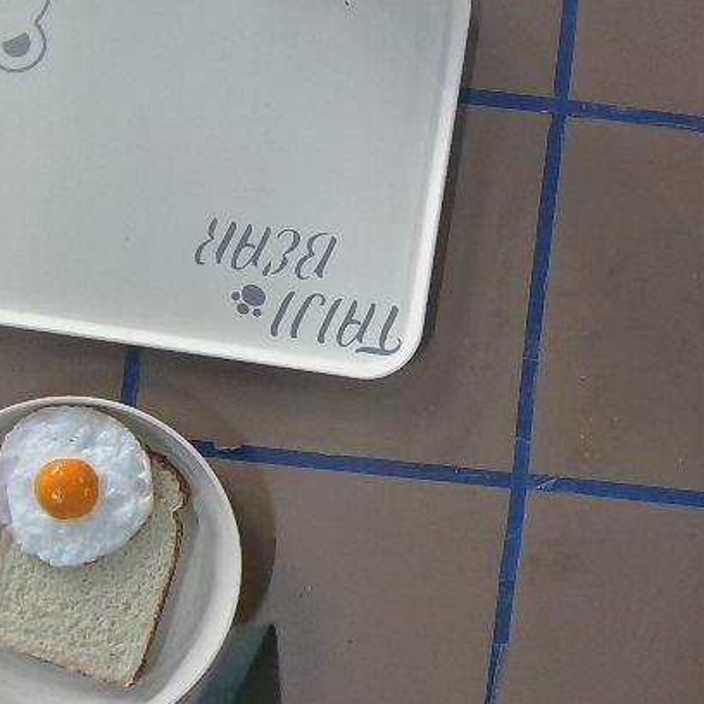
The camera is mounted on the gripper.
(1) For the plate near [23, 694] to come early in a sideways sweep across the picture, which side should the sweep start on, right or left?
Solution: left
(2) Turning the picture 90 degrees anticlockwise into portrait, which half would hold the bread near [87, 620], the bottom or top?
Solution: bottom
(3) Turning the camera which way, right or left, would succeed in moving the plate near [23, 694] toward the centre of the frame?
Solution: left
